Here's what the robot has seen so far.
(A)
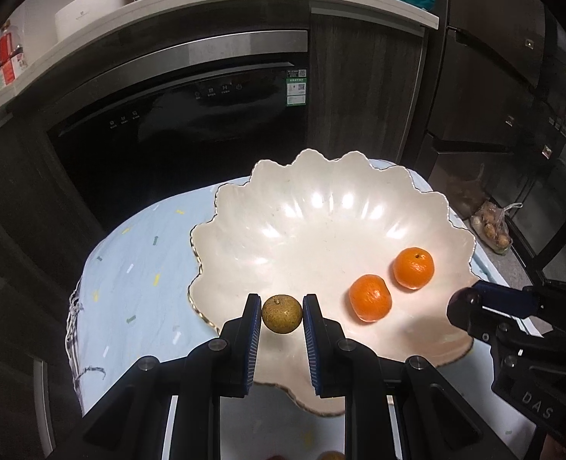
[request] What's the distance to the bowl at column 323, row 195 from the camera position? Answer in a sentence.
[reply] The bowl at column 323, row 195 sits 29.5 centimeters from the camera.
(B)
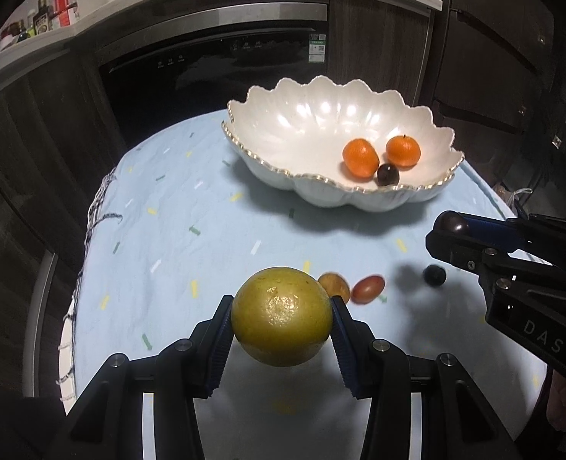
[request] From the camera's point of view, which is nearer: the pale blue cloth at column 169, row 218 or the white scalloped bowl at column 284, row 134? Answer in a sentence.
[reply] Of the pale blue cloth at column 169, row 218 and the white scalloped bowl at column 284, row 134, the camera is closer to the pale blue cloth.
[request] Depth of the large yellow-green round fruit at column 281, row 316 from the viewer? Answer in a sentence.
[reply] The estimated depth of the large yellow-green round fruit at column 281, row 316 from the camera is 8.5 centimeters.
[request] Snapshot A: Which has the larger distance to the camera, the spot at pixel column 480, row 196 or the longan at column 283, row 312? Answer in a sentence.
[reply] Between the spot at pixel column 480, row 196 and the longan at column 283, row 312, the one lying at greater depth is the spot at pixel column 480, row 196.
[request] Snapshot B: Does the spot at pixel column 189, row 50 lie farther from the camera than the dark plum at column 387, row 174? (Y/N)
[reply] Y
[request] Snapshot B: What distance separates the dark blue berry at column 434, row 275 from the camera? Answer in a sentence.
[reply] From the lens, the dark blue berry at column 434, row 275 is about 17.4 centimeters away.
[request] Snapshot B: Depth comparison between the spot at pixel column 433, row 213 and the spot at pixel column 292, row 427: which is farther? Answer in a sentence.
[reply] Given the spot at pixel column 433, row 213 and the spot at pixel column 292, row 427, the farther one from the lens is the spot at pixel column 433, row 213.
